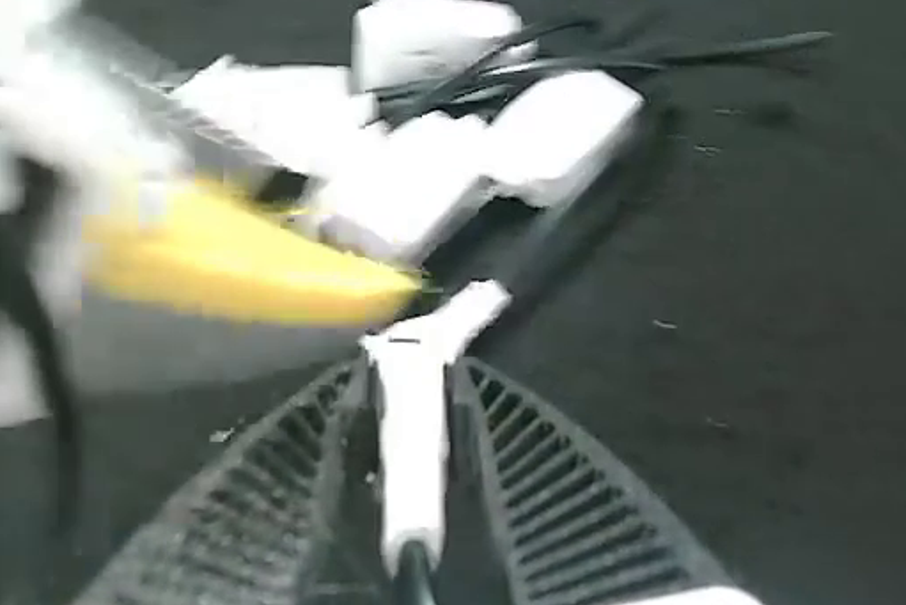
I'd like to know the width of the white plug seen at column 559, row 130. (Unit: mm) Roughly 35 millimeters
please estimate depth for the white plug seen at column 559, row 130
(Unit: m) Roughly 0.246 meters
